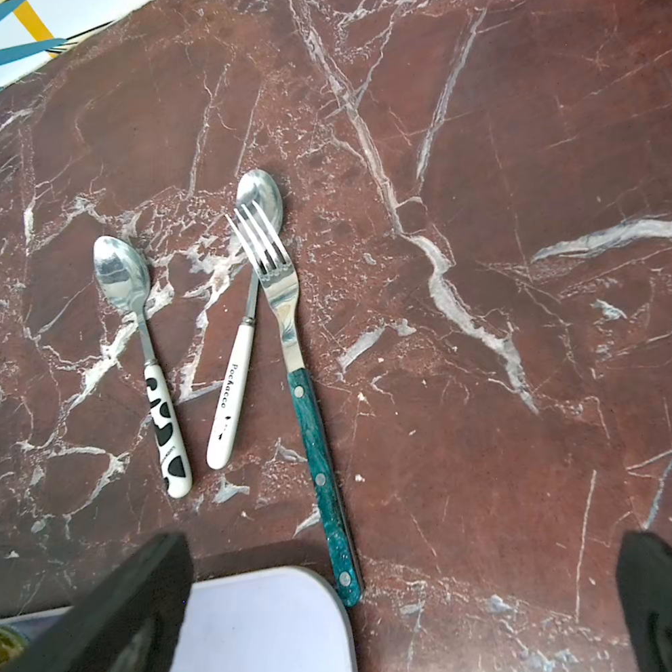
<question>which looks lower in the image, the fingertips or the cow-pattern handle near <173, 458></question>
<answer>In the image, the fingertips appear lower than the cow-pattern handle near <173, 458>.</answer>
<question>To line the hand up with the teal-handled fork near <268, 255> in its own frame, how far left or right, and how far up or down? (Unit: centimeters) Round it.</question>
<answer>You'd move 9 centimeters to the left and 2 centimeters down.</answer>
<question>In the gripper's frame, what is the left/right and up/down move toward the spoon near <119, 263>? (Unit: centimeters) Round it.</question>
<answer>The sideways and vertical offset from the gripper's axis to the spoon near <119, 263> is 20 centimeters to the left and 4 centimeters down.</answer>
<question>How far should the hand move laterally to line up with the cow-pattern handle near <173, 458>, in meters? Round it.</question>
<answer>Estimate: 0.14 meters to the left.</answer>
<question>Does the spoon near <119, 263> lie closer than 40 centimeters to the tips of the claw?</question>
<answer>Yes</answer>
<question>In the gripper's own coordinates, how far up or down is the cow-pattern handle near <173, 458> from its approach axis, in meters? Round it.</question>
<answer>The gripper should go 0.12 meters down.</answer>
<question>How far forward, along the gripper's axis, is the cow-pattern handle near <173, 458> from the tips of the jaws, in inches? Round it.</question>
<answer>6 inches or so.</answer>
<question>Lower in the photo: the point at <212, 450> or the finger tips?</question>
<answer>In the photo, the finger tips appear lower than the point at <212, 450>.</answer>
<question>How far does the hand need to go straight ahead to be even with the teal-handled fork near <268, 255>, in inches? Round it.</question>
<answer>Looks like 8 inches.</answer>
